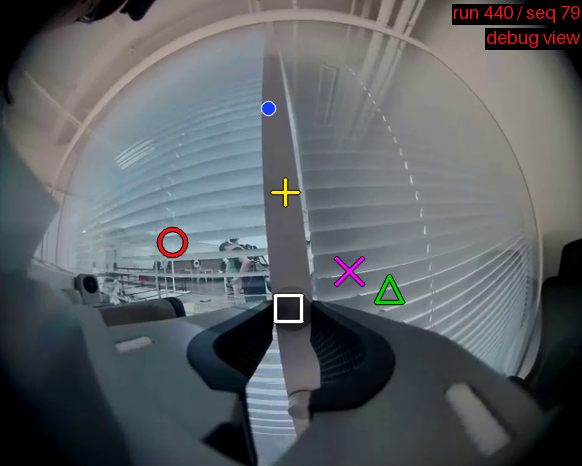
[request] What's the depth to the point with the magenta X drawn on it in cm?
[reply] 13.5 centimetres
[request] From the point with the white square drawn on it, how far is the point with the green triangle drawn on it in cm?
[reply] 11.6 centimetres
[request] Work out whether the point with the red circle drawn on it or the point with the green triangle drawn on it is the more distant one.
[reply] the point with the red circle drawn on it
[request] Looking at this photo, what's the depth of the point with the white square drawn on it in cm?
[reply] 8.7 centimetres
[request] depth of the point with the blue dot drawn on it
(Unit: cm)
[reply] 12.5 centimetres
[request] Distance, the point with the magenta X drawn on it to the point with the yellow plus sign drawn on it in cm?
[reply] 9.8 centimetres
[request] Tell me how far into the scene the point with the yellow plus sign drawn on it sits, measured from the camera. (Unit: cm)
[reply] 10.8 centimetres
